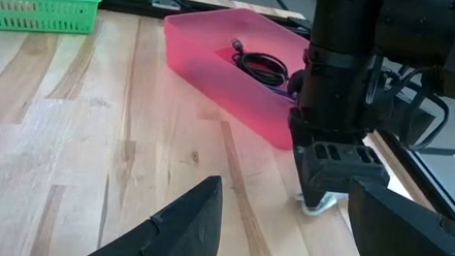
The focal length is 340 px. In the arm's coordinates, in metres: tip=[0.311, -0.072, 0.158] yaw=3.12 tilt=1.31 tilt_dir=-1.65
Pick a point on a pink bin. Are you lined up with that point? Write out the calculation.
Pink bin: at (233, 95)
Spot straight below the gripper: below the picture
Gap right in the picture ≈ -0.018 m
Gap up in the picture ≈ 0.283 m
Picture right, in the arm's axes = (cos(yaw), sin(yaw)) = (cos(3.12), sin(3.12)) = (-1.000, 0.022)
Picture up, in the arm's axes = (-sin(yaw), cos(yaw)) = (-0.022, -1.000)
Move = gap right × picture right + gap up × picture up = -0.018 × (-1.000, 0.022) + 0.283 × (-0.022, -1.000) = (0.012, -0.283) m
New position = tip + move = (0.311, -0.072) + (0.012, -0.283) = (0.323, -0.355) m
Length of the move = √(0.012² + (-0.283)²) = 0.283 m
Lined up (within 0.02 m)? 0.283 ≥ 0.02, so no
